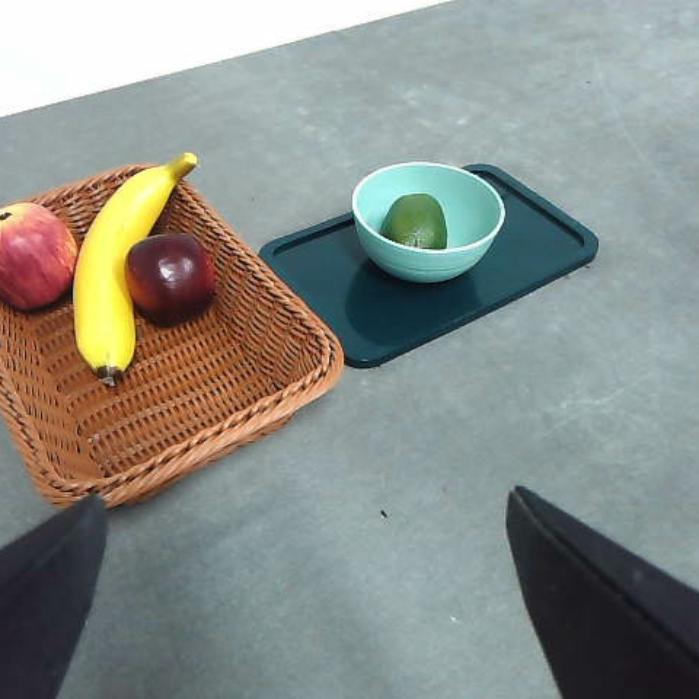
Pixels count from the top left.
**Question:** Keeping the red apple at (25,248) where it is, which way must the tray at (380,316) be moved to reach it, right or left?
**Answer:** left

**Question:** As the camera sees it, how much left or right, up or down, and forward or back does the red apple at (25,248) need to travel to get to the banana at (102,302)?
**Answer:** right 55 millimetres / down 38 millimetres / back 3 millimetres

**Question:** Would the gripper's fingertips pass the tray at (380,316) on a forward move of 600 millimetres? True or false?
**Answer:** true

